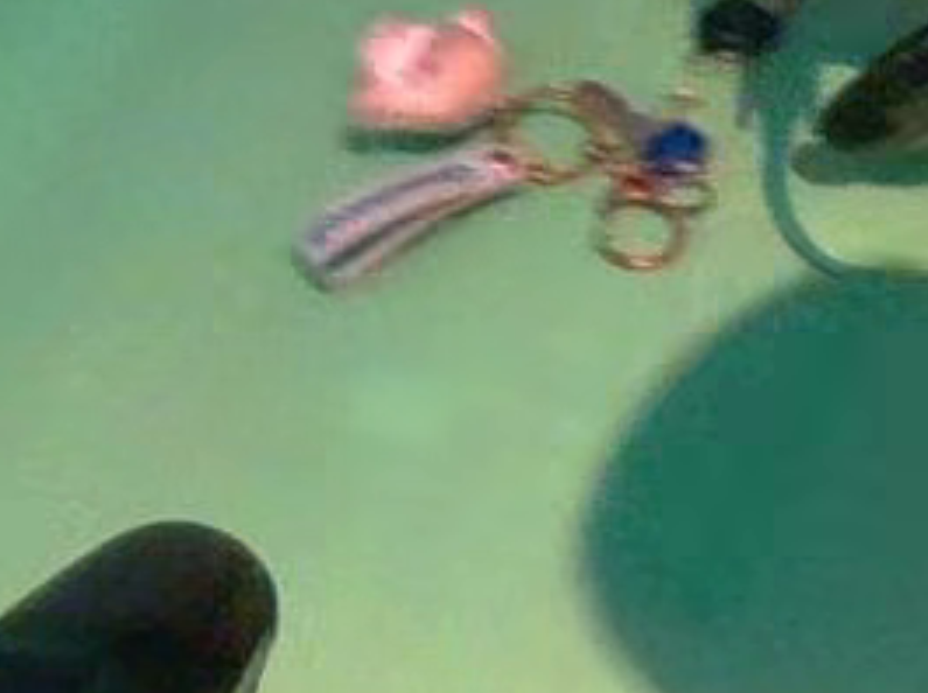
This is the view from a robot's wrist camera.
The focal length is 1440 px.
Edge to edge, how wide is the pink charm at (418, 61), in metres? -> 0.038 metres or so.
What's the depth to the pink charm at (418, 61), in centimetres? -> 37.9 centimetres or so.
